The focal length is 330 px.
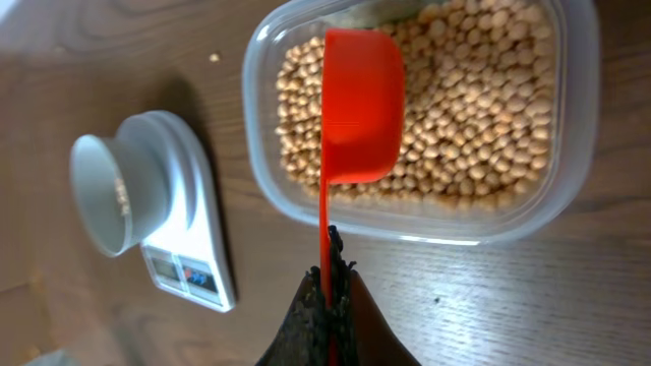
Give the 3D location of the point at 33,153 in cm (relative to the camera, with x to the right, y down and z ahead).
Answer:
(-61.8, -6.0, 69.8)

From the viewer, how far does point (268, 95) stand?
0.627 feet

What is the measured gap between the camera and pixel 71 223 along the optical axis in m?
0.641

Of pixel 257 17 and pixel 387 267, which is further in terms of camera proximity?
pixel 257 17

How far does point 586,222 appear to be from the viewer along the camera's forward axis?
16.9 cm

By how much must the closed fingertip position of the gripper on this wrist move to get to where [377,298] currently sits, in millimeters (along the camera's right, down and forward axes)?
(43, 56, 159)

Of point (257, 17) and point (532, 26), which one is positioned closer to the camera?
point (532, 26)

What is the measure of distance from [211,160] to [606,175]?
313 millimetres

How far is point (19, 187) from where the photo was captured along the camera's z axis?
815 mm

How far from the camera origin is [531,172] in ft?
0.437

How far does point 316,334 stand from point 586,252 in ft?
0.576

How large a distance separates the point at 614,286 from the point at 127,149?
1.199 ft

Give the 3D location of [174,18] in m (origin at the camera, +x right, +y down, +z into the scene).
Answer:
(-0.150, -0.165, 0.332)

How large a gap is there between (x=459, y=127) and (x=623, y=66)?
0.077 meters

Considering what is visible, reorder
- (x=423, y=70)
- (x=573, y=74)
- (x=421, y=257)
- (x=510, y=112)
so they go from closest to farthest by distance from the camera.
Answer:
(x=573, y=74), (x=510, y=112), (x=423, y=70), (x=421, y=257)

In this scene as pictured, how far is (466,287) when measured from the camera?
0.212 metres

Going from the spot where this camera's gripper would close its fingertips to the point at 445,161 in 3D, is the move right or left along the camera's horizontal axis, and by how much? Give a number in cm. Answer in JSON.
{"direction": "right", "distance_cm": 6.1}

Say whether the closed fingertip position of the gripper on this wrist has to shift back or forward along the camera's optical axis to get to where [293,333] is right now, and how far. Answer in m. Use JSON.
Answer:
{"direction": "back", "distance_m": 0.029}

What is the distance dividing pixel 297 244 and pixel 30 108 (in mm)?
694

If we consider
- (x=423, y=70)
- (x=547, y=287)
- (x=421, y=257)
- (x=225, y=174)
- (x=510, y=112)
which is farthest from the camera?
(x=225, y=174)

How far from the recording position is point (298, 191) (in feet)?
0.641

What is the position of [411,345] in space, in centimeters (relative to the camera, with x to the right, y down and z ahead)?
(6.7, 12.3, 24.5)

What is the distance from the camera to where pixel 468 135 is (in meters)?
0.154

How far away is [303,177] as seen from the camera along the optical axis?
7.77 inches

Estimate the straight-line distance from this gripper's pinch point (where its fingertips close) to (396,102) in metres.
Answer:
0.073

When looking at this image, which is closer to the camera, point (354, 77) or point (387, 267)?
point (354, 77)

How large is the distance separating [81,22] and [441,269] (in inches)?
21.55
